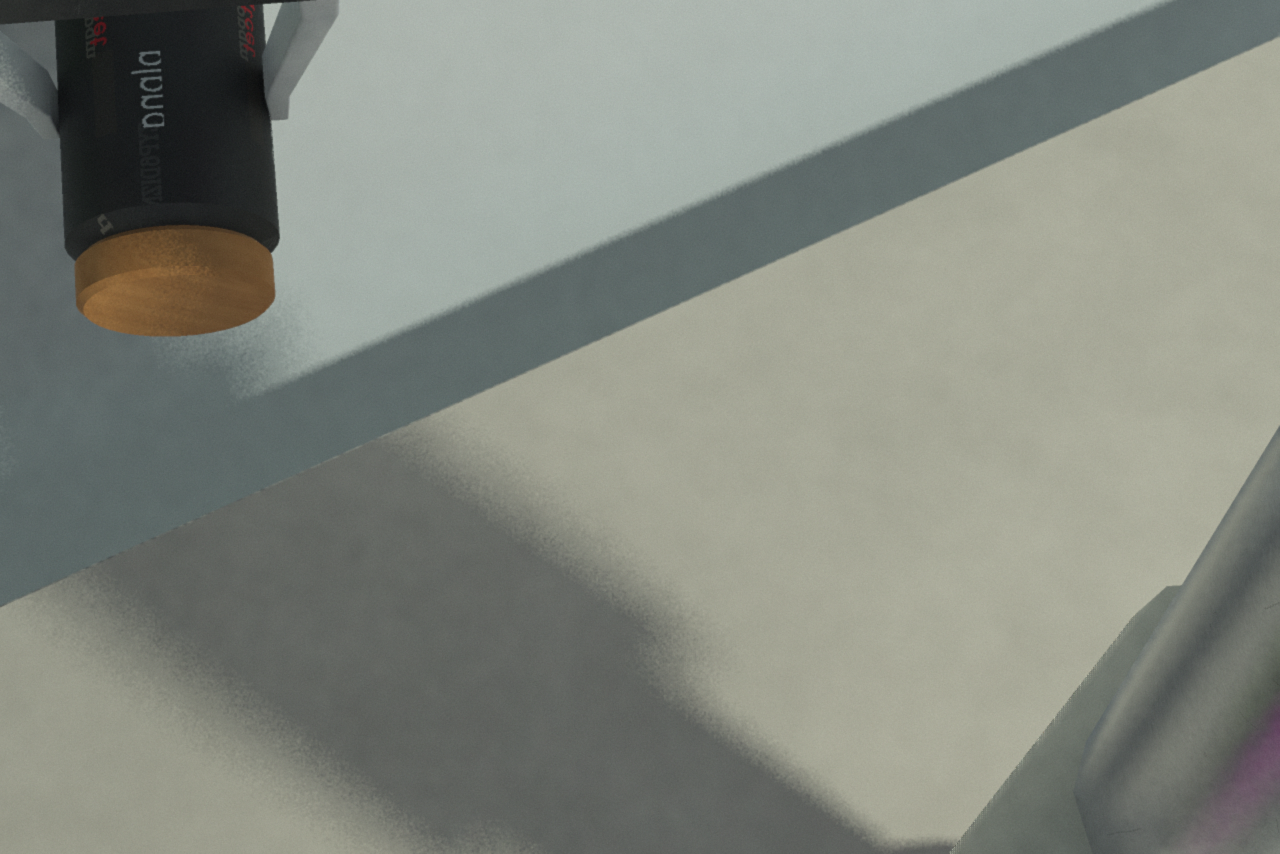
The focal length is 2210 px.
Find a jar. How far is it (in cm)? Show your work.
Location: (168, 169)
Edge pixels: (62, 181), (274, 166)
Span in pixels = √((274 − 62)² + (181 − 166)²) = 213 px
Actual span ≈ 6.1 cm
Depth = focal length × actual span / span in pixels = 2210 × 6.1 / 213 = 63.3 cm
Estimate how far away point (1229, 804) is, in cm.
45.1
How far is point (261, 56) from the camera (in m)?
0.659
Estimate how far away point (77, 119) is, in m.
0.635
